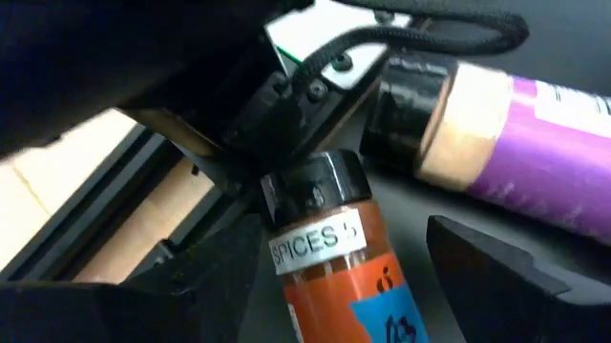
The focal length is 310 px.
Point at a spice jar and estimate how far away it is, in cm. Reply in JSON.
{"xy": [338, 268], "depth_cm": 10.0}
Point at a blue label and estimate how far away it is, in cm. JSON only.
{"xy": [387, 313], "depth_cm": 9.8}
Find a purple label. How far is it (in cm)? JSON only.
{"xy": [544, 177], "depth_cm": 10.1}
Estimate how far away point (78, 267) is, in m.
0.165
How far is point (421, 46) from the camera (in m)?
0.132
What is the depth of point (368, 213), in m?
0.107
